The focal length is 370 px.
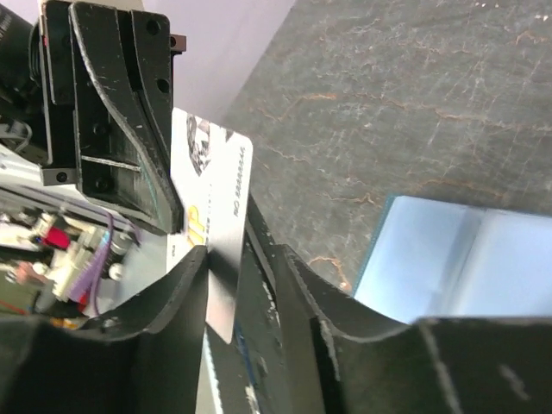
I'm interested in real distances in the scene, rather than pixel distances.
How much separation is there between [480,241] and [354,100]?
0.22 metres

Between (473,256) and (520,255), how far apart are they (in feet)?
0.09

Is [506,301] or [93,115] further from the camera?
[506,301]

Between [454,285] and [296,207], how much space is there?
0.21 meters

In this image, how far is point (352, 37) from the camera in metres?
0.46

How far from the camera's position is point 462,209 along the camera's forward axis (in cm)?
26.1

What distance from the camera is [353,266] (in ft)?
1.07

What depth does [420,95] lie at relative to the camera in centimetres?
34.0

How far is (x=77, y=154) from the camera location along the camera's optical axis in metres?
0.20

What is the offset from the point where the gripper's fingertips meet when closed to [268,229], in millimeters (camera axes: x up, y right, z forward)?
(-10, 4, 301)

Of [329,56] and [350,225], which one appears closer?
[350,225]

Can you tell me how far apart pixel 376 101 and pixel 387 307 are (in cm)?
21.1

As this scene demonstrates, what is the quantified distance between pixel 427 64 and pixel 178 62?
504 millimetres

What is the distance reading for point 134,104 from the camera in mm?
175

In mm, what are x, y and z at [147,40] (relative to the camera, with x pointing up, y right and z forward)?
(88, -68, 191)

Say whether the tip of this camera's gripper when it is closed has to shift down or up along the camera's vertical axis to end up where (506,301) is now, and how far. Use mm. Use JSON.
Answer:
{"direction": "down", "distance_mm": 34}

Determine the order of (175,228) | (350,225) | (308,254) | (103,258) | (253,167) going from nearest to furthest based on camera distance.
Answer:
(175,228) → (350,225) → (308,254) → (253,167) → (103,258)

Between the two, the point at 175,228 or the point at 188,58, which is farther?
the point at 188,58

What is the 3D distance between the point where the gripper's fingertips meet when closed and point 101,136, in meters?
0.11

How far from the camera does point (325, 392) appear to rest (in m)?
0.07

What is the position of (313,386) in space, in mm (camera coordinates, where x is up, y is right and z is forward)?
(-38, 8, 78)

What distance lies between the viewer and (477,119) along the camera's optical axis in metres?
0.29

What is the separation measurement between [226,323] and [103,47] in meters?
0.14

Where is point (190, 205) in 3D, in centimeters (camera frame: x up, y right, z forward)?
(0.1, -3.6, 15.3)

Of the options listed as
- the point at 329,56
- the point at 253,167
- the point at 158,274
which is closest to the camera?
the point at 329,56

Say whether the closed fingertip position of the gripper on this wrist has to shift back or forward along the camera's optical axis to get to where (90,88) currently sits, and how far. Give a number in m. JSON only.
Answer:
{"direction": "forward", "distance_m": 0.039}

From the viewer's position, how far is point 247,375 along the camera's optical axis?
1.231 feet
